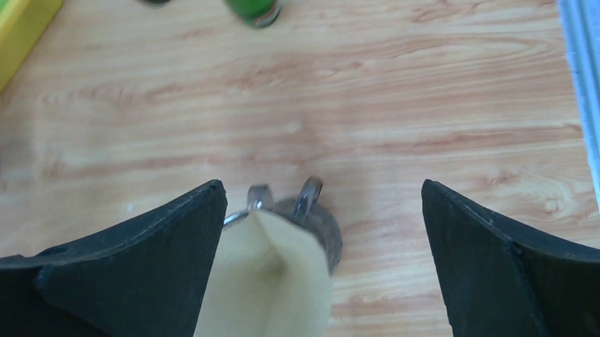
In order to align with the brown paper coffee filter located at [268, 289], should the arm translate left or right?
Left
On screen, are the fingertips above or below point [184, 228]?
Above
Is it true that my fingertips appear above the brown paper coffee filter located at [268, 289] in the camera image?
Yes
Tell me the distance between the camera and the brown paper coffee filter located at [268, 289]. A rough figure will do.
29 centimetres
